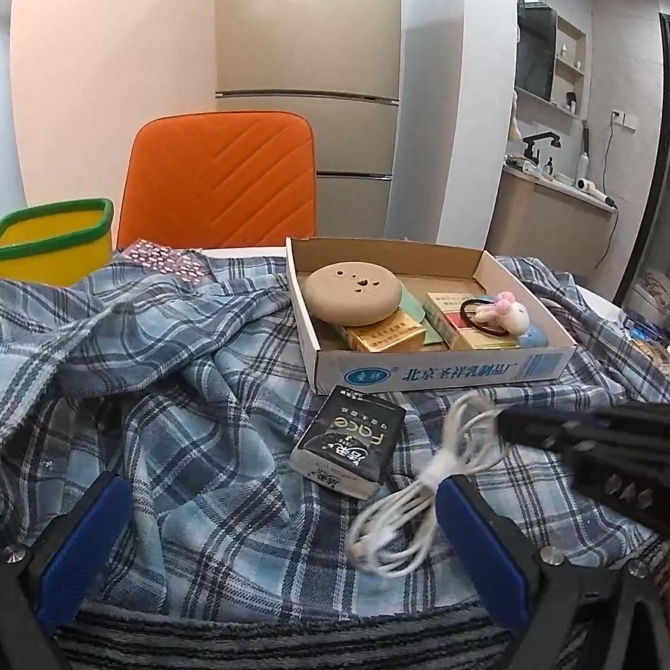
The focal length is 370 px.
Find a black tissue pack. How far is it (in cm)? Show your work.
Position in the image: (350, 443)
Endpoints: (309, 426), (392, 458)
Size in pixels = sqrt((392 - 309)^2 + (458 - 426)^2) = 89 px
Physical size ≈ 4.8 cm
Depth = focal length * physical size / size in pixels = 370 * 4.8 / 89 = 20.0 cm
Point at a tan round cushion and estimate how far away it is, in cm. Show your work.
Position in the image: (353, 293)
Endpoints: (303, 294), (401, 294)
Size in pixels = 401 - 303 = 98 px
Physical size ≈ 7.8 cm
Depth = focal length * physical size / size in pixels = 370 * 7.8 / 98 = 29.4 cm
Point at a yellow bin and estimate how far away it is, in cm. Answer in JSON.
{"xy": [55, 243], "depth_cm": 26.8}
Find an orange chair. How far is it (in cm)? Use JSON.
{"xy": [222, 174], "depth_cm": 57.0}
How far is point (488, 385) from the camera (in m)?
0.255
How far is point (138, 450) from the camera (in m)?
0.179
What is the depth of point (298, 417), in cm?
22.2
